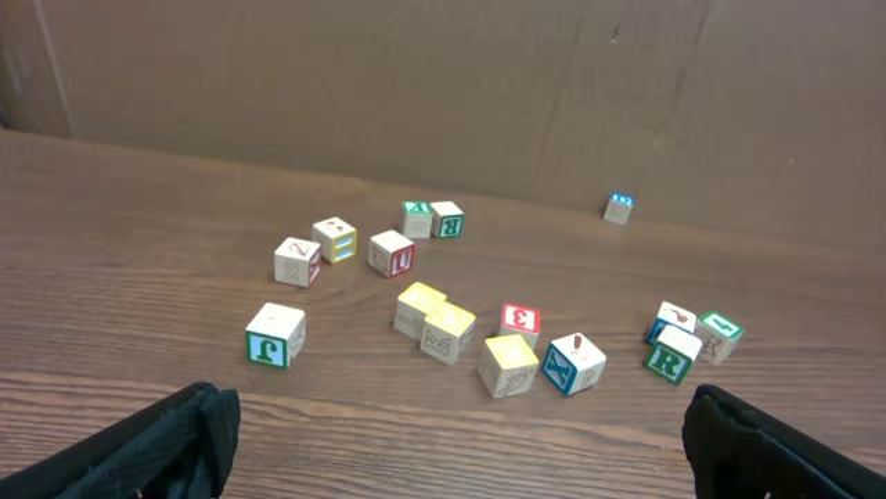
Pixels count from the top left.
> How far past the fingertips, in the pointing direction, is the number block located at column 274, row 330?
About 17.4 cm.
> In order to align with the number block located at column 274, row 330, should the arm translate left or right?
Left.
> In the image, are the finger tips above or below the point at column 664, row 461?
Above.
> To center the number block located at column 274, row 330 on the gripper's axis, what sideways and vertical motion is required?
Left: 11.3 cm / down: 10.7 cm.
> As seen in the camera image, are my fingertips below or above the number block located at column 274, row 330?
Below.
